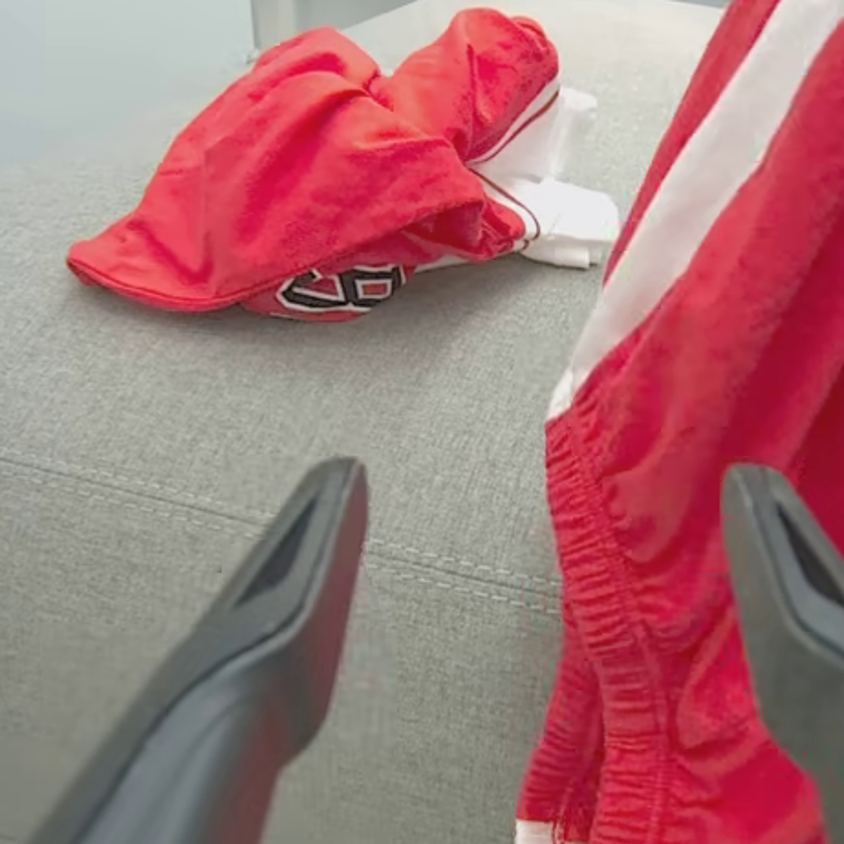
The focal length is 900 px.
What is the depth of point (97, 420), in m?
0.328
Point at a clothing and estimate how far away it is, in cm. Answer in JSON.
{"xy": [346, 174], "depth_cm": 31.2}
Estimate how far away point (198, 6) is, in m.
1.077
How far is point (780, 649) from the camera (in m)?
0.080
